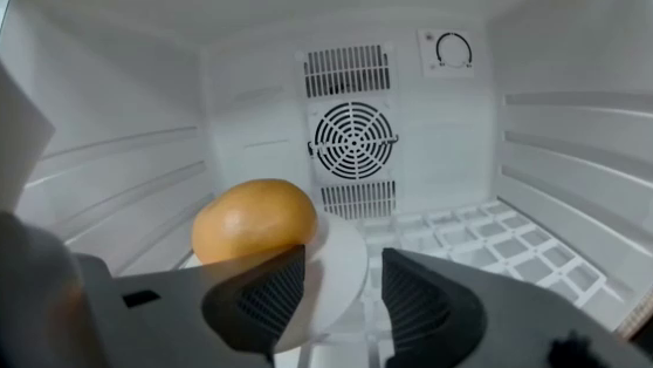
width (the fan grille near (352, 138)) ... 8.2cm.
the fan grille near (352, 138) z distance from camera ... 17.7cm.
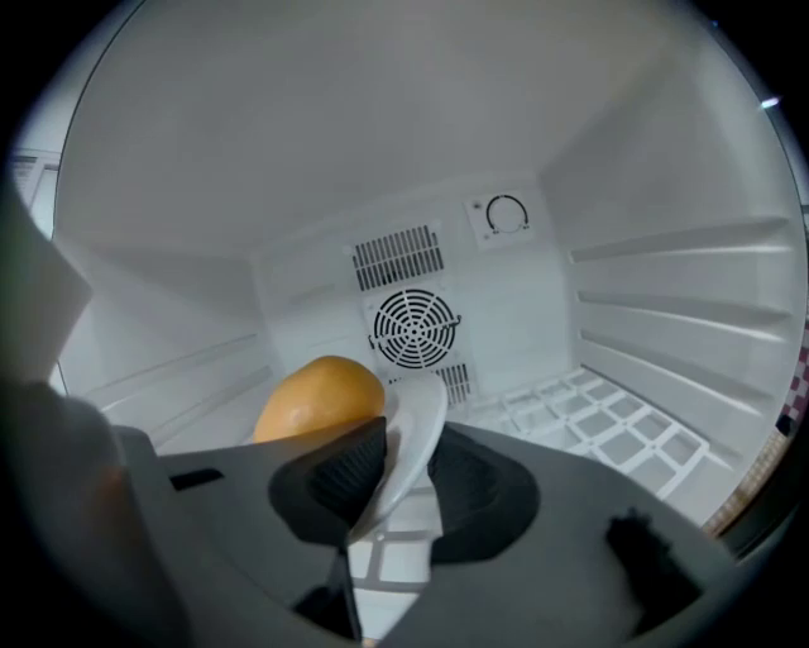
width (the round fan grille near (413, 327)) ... 8.2cm.
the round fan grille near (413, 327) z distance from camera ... 18.5cm.
